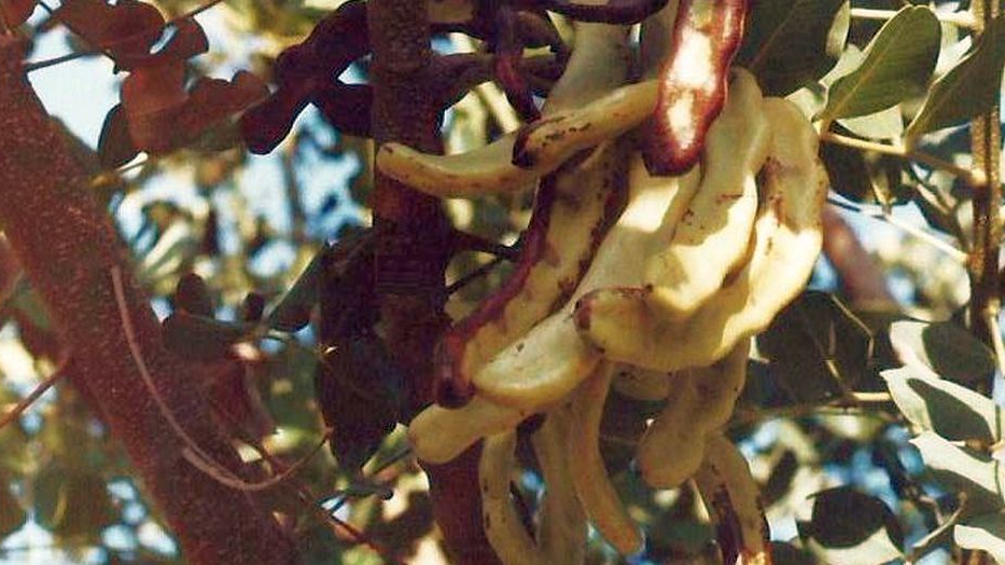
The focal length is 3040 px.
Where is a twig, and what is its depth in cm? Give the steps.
Position in the image: (904, 153)
Edge pixels: (821, 135), (983, 177)
Apparent span = √((983 - 821)² + (177 - 135)²) = 167 px
True span ≈ 5.5 cm
Distance = focal length · true span / apparent span = 3040 · 5.5 / 167 = 100.1 cm
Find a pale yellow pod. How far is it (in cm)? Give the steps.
Position in the image: (501, 152)
Edge pixels: (381, 173), (652, 109)
Apparent span = √((652 - 381)² + (173 - 109)²) = 278 px
True span ≈ 7.5 cm
Distance = focal length · true span / apparent span = 3040 · 7.5 / 278 = 82.0 cm
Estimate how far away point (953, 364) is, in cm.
99.7
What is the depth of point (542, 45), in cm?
91.8
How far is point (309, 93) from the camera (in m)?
0.924
